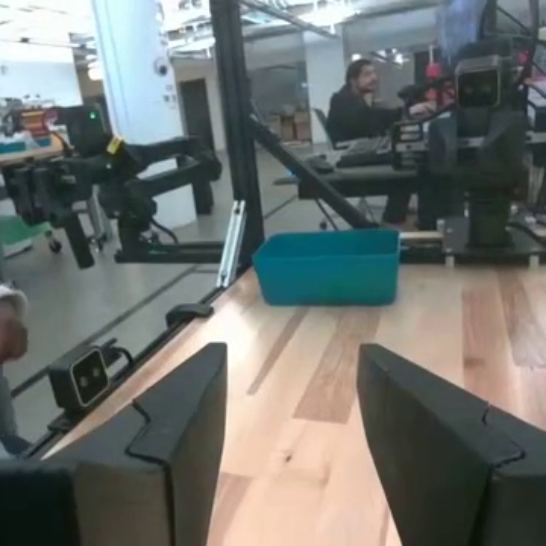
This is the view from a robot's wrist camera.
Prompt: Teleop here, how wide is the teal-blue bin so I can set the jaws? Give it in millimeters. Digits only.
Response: 175

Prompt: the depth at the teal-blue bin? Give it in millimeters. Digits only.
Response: 606

